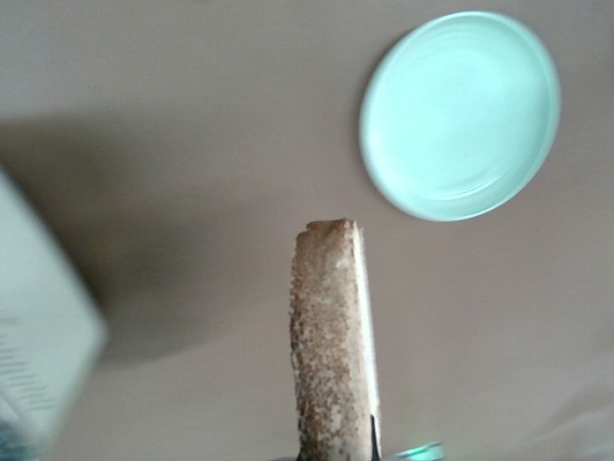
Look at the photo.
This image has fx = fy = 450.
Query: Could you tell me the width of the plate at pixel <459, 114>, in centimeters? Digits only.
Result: 20.5
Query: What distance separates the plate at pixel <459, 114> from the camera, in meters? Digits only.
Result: 0.450
